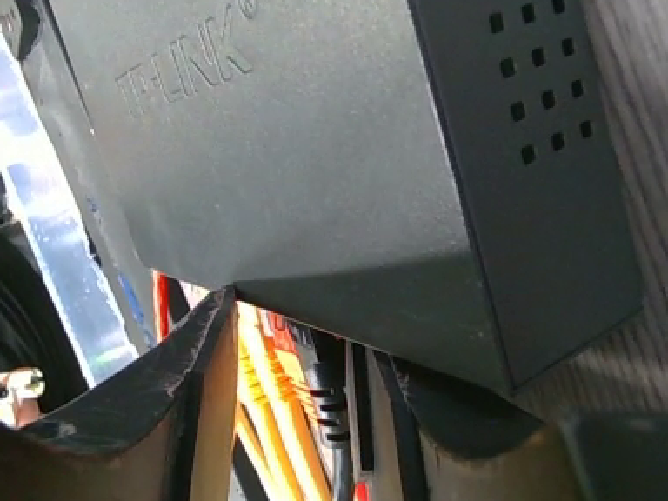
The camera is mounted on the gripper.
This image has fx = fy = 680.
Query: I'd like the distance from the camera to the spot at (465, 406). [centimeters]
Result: about 8.5cm
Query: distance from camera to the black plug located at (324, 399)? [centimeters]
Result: about 14.6cm
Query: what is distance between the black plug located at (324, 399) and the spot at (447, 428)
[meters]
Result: about 0.073m
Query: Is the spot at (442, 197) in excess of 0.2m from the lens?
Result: no
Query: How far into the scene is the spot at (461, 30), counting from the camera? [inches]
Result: about 2.8in
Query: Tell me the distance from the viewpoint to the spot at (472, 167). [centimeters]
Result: about 7.3cm
